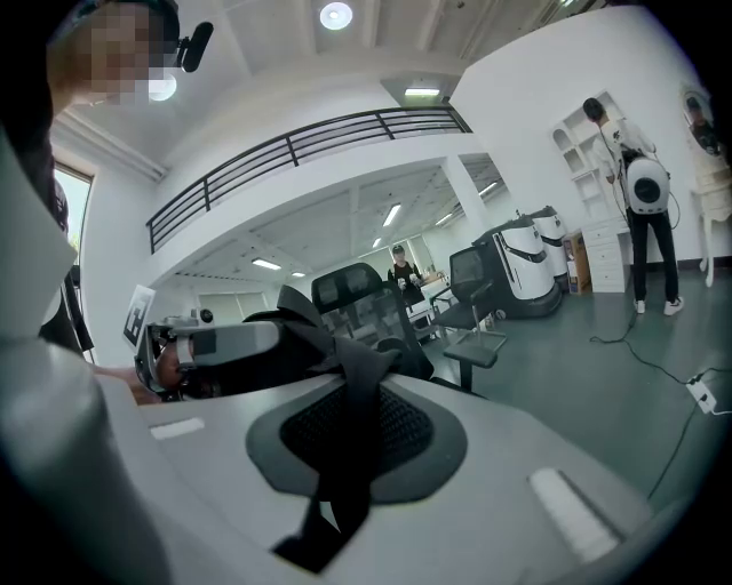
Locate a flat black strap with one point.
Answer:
[349, 423]

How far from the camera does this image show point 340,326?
2.661ft

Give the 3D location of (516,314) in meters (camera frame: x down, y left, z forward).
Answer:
(0.310, -1.699, 1.540)

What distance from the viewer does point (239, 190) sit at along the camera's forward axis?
6.705 feet

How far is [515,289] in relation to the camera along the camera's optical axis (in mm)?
1491

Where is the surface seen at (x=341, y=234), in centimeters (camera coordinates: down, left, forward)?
(-143.5, 59.5, 463.2)

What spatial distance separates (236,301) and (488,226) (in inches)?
244.74

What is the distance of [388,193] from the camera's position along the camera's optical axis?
3.289 m

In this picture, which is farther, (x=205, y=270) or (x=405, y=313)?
(x=205, y=270)

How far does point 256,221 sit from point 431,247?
566.5 cm

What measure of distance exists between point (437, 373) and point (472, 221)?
2.107 m

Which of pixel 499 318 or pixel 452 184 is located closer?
pixel 499 318

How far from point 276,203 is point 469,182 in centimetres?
268.8

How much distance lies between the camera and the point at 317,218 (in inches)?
125.76

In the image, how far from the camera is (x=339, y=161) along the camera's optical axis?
1929 mm

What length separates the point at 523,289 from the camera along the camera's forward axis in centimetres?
140.9

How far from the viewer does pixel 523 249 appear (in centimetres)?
134.4

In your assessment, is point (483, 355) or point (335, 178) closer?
point (483, 355)
